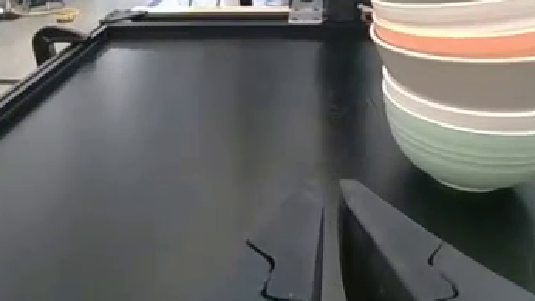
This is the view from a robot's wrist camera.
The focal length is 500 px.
In its own frame, the gripper should go toward the white top bowl at (518, 13) by 5in to the right and 1in up.
The mint-green bowl at (481, 161) is located 10in from the end effector's fingertips.
For the fingertips to be even with the beige-tan bowl at (524, 82), the arm must advance 8in.
The forward offset of the white top bowl at (518, 13) from the gripper's fingertips along the gripper's pointing direction is 8in.
The lateral shift required before the jaws line up with the beige-tan bowl at (524, 82) is 5in to the right.
